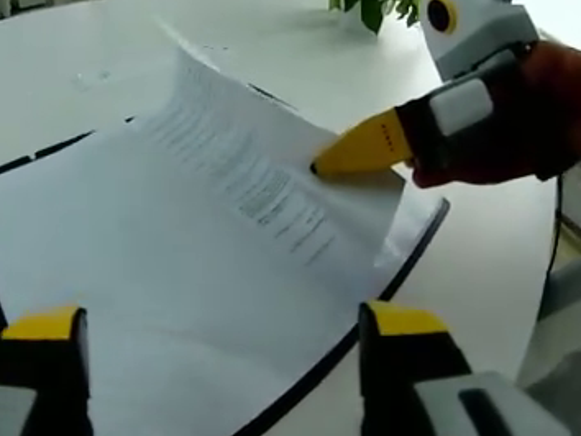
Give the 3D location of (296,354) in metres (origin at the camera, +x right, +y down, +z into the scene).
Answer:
(0.007, 0.086, 0.205)

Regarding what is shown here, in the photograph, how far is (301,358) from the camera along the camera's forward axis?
20.4 centimetres

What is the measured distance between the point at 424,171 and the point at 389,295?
4.20 inches

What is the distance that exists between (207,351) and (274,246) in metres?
0.095

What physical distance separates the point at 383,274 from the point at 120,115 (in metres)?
0.323

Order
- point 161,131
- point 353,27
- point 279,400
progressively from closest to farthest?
point 279,400 < point 161,131 < point 353,27

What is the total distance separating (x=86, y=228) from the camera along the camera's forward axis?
0.231 metres

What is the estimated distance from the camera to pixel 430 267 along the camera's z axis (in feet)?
0.930

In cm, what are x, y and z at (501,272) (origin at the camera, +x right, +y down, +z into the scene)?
(21.0, 6.3, 29.3)

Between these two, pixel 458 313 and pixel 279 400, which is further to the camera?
pixel 458 313

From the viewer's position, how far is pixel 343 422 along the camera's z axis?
0.600 ft

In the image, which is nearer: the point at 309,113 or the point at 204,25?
the point at 309,113

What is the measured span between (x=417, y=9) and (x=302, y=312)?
908 mm

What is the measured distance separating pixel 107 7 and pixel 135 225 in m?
0.806

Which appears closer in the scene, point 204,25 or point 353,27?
point 204,25

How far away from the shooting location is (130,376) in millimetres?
170

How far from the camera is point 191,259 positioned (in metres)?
0.236

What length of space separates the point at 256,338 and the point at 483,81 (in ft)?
0.643

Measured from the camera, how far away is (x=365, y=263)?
26.5cm

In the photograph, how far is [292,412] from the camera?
0.600ft

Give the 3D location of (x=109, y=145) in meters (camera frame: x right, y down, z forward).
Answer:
(-0.177, -0.068, 0.299)

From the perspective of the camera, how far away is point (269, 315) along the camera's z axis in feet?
0.719

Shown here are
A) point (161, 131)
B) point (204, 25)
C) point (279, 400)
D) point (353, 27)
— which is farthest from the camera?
point (353, 27)
